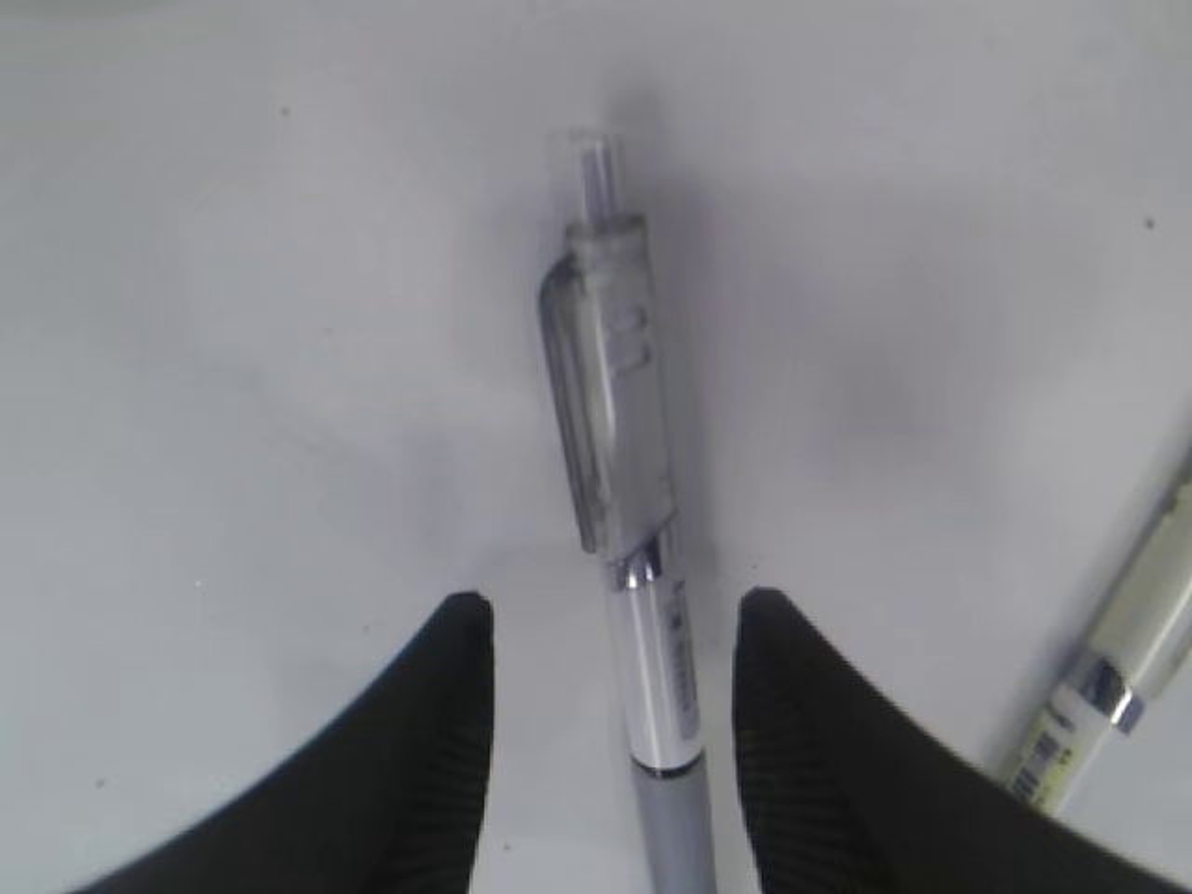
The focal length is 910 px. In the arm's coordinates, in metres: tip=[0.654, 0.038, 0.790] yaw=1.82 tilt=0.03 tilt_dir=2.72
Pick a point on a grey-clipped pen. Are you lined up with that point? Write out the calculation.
Grey-clipped pen: at (634, 541)
Where the gripper would land: (610, 602)
Offset right in the picture: about 0.002 m
Offset up in the picture: about 0.010 m
Picture right, in the arm's axes = (cos(yaw), sin(yaw)) = (cos(1.82), sin(1.82)) = (-0.247, 0.969)
Picture up, in the arm's axes = (-sin(yaw), cos(yaw)) = (-0.969, -0.247)
Move = offset right * picture right + offset up * picture up = 0.002 * (-0.247, 0.969) + 0.010 * (-0.969, -0.247) = (-0.010, -0.001) m
Goal = tip + move = (0.654, 0.038) + (-0.010, -0.001) = (0.644, 0.037) m
Distance to move = sqrt((-0.010)^2 + (-0.001)^2) = 0.010 m
Lined up (within 0.02 m)? 0.010 < 0.02, so yes
